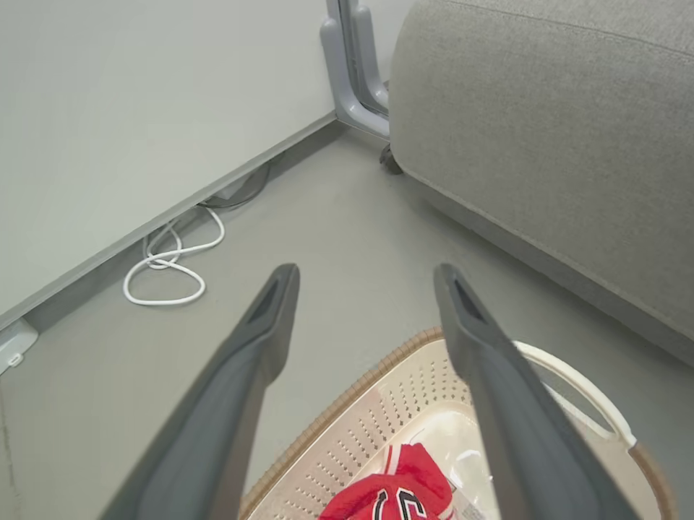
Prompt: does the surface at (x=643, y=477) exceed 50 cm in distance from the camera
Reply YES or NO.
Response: NO

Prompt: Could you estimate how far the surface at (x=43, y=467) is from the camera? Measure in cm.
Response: Somewhere near 46.7 cm.

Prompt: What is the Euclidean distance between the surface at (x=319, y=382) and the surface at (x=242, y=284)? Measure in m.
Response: Roughly 0.215 m in a straight line.

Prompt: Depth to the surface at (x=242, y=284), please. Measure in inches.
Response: I'd estimate 23.2 in.

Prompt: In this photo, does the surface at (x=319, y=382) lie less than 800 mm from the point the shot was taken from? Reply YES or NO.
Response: YES

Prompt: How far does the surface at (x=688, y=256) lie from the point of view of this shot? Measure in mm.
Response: The surface at (x=688, y=256) sits about 254 mm away.

